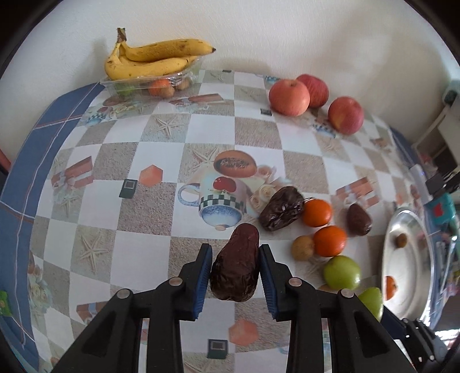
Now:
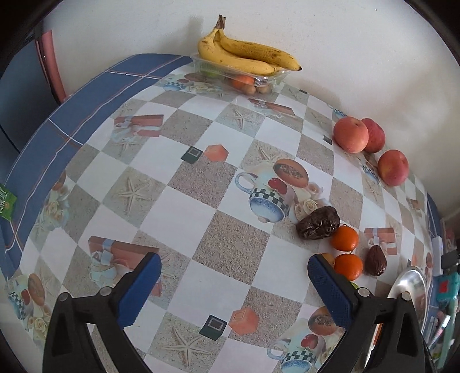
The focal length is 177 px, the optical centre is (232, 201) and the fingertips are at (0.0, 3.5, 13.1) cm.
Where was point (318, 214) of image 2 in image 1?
[277, 201]
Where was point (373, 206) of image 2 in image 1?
[337, 163]
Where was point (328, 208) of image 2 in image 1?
[286, 190]
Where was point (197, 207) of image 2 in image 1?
[151, 241]
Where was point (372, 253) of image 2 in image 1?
[351, 215]
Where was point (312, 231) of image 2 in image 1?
[277, 221]
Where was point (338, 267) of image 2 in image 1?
[318, 245]
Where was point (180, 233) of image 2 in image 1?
[146, 274]
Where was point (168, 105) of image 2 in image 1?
[93, 143]
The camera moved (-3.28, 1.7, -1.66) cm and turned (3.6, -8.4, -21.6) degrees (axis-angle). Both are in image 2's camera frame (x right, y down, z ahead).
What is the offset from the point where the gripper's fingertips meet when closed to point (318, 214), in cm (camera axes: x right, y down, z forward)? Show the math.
Same point in image 1: (277, 201)
Lens distortion: too large to triangulate
Depth: about 18.8 cm
Right of the camera: about 9.9 cm
Down from the camera: about 1.5 cm
Offset = (right, down, depth) - fingertips = (9.9, 1.5, 18.8) - (0.0, 3.5, 13.1) = (9.9, -2.0, 5.7) cm
Would closing now pinch that exact spot? no
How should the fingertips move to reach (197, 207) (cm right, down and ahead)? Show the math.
Same point in image 1: (151, 241)
Lens distortion: too large to triangulate
Depth: about 19.7 cm
Right of the camera = (x - centre x) * depth / focal length = (197 - 232) * 19.7 / 177 = -3.9 cm
Down from the camera = (y - centre y) * depth / focal length = (207 - 201) * 19.7 / 177 = 0.7 cm
Offset = (right, down, depth) - fingertips = (-3.9, 0.7, 19.7) - (0.0, 3.5, 13.1) = (-3.9, -2.8, 6.6) cm
Would closing now pinch that exact spot? no
